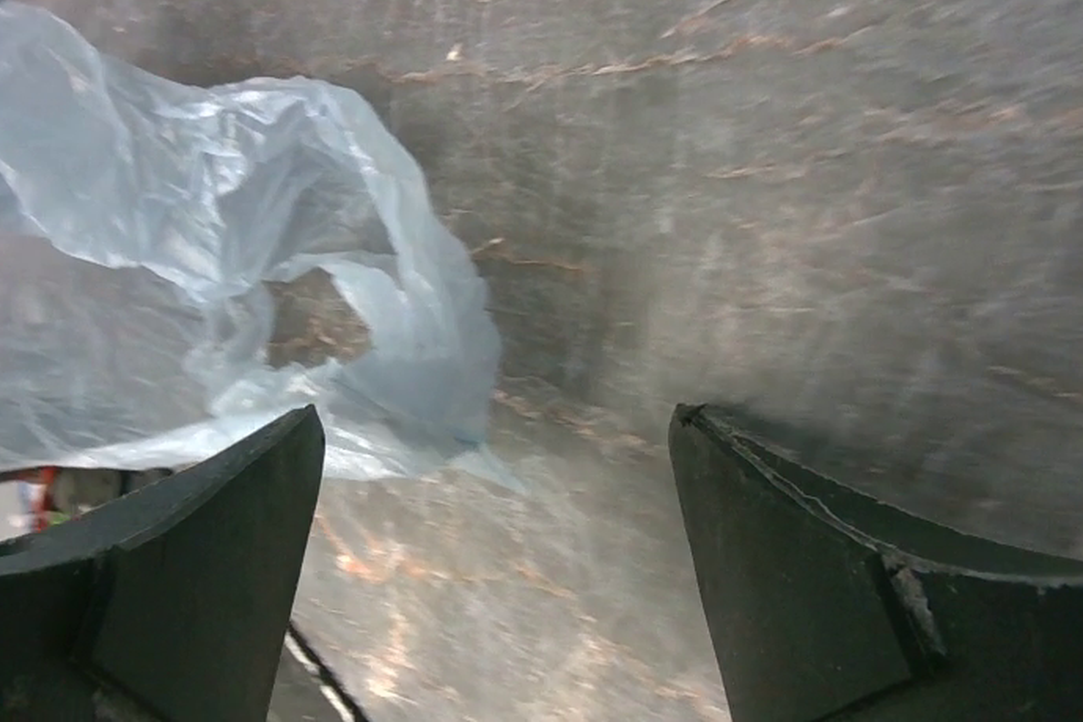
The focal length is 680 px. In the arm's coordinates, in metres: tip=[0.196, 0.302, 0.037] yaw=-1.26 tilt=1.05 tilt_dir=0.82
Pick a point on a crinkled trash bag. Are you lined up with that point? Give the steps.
Crinkled trash bag: pixel (82, 198)
Where the gripper would land if lowered straight down: (573, 410)
Offset right in the picture ≈ -0.098 m
Offset up in the picture ≈ 0.054 m
Picture right, in the arm's axes = (cos(yaw), sin(yaw)) = (cos(-1.26), sin(-1.26)) = (0.306, -0.952)
Picture up, in the arm's axes = (-sin(yaw), cos(yaw)) = (0.952, 0.306)
Move = offset right × picture right + offset up × picture up = -0.098 × (0.306, -0.952) + 0.054 × (0.952, 0.306) = (0.021, 0.110) m
Goal = tip + move = (0.196, 0.302) + (0.021, 0.110) = (0.217, 0.412) m
Distance to move = √(0.021² + 0.110²) = 0.112 m
Lined up (within 0.02 m)? 0.112 ≥ 0.02, so no
